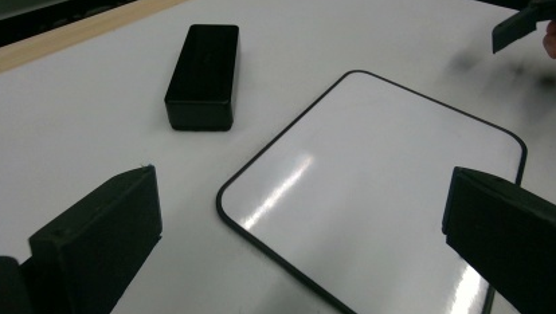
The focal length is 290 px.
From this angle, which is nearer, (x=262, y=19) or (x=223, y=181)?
(x=223, y=181)

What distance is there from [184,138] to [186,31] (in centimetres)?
17.4

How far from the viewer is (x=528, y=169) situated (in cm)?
22.3

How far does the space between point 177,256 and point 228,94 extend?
120 mm

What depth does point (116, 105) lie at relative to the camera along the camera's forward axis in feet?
0.823

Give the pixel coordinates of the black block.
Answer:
[202, 75]

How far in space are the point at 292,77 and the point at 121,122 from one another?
15.9 centimetres

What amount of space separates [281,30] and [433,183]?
0.244 meters

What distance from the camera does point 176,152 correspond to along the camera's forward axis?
21.9cm

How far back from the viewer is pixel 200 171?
20.9 centimetres

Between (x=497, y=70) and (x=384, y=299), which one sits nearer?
(x=384, y=299)

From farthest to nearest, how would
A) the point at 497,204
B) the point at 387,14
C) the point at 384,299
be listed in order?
the point at 387,14 → the point at 384,299 → the point at 497,204

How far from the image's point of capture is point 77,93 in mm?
259

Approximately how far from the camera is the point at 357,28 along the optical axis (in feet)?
1.172

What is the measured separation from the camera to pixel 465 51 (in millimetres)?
334

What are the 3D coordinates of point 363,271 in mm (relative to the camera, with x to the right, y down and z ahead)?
(48, 65, 164)

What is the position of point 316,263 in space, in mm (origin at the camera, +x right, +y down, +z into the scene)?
(22, 61, 166)

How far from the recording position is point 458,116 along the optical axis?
10.02 inches
